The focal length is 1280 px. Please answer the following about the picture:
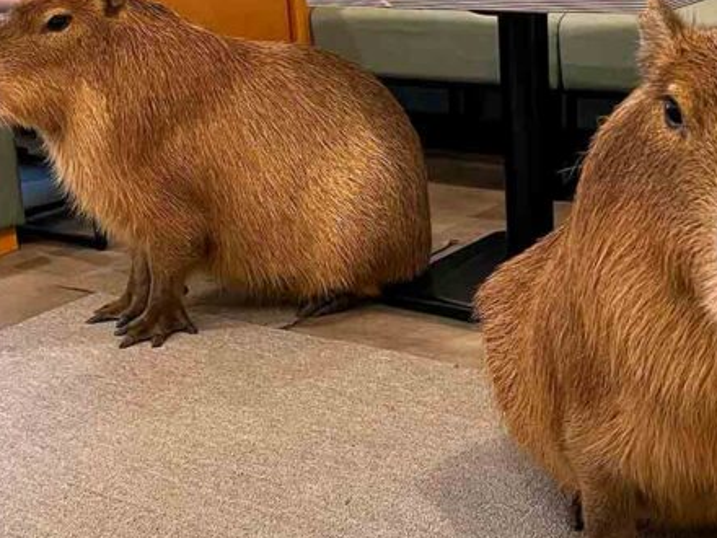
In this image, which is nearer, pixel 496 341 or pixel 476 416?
pixel 496 341

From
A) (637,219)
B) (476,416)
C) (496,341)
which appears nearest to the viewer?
(637,219)

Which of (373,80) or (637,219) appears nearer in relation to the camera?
(637,219)

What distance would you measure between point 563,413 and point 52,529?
2.95 ft

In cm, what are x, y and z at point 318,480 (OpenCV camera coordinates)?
(-7, 36, 217)

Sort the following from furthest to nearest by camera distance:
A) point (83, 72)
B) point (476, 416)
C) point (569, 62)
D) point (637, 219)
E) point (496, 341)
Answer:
point (569, 62) > point (83, 72) > point (476, 416) > point (496, 341) > point (637, 219)

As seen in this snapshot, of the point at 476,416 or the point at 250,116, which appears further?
the point at 250,116

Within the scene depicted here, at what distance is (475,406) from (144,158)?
0.96m

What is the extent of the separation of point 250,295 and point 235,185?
360 mm

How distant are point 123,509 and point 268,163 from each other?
101 cm

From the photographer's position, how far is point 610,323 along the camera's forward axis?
1.47 meters

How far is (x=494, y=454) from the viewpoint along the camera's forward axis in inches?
86.6

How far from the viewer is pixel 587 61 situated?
3.37 m

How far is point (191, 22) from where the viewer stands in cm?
323

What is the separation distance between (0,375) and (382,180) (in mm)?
942

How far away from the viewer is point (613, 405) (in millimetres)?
1525

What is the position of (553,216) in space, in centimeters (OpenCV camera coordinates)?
(49, -13, 323)

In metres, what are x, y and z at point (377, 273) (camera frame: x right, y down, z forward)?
(0.04, 0.01, 2.98)

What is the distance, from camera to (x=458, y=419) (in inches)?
92.4

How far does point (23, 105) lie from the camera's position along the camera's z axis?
2809 millimetres

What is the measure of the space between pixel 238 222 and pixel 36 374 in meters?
0.55

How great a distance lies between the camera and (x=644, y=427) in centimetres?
149

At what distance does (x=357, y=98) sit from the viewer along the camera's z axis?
3.03 meters
